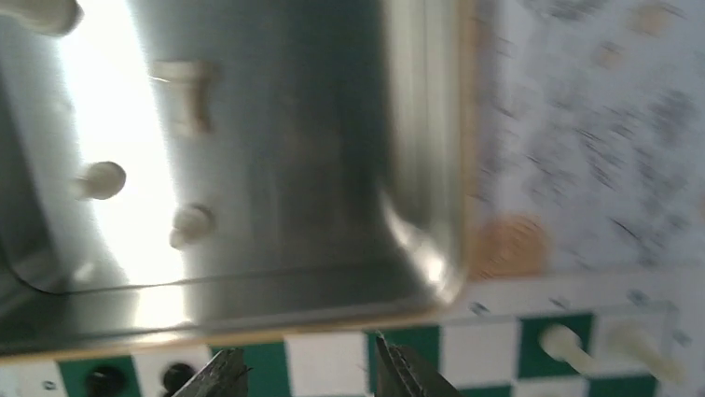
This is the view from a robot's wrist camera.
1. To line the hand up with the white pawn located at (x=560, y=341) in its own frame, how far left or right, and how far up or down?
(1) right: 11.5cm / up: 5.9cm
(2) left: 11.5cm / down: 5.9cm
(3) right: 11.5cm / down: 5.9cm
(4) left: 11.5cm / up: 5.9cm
(3)
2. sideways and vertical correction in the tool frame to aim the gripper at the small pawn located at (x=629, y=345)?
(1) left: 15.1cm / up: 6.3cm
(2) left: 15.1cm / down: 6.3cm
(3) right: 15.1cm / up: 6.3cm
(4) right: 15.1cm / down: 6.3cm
(4)
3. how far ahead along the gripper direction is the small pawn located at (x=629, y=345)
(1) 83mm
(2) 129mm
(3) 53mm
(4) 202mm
(1)
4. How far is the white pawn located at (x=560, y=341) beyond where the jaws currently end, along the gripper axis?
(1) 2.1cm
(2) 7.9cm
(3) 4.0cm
(2)
